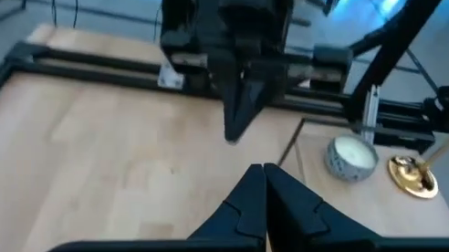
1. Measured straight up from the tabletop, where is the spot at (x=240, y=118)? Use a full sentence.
Relative to the tabletop, the height of the spot at (x=240, y=118) is 25.7 centimeters.
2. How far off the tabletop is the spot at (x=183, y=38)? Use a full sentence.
Measured up from the tabletop, the spot at (x=183, y=38) is at 27.8 centimeters.
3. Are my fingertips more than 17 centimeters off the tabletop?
yes
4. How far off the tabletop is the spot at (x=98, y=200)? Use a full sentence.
The spot at (x=98, y=200) is 0.0 centimeters above the tabletop.
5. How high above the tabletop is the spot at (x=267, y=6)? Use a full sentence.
Measured up from the tabletop, the spot at (x=267, y=6) is at 34.3 centimeters.
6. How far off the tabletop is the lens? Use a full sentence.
The camera is 44.1 centimeters above the tabletop.
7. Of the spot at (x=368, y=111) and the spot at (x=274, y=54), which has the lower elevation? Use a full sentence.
Of the spot at (x=368, y=111) and the spot at (x=274, y=54), the spot at (x=368, y=111) is lower.
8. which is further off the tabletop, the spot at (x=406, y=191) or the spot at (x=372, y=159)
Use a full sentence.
The one that's higher is the spot at (x=372, y=159).
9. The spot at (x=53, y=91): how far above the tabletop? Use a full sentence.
The spot at (x=53, y=91) is 0.0 centimeters above the tabletop.
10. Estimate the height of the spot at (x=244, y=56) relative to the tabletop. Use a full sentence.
The spot at (x=244, y=56) is 28.7 centimeters above the tabletop.
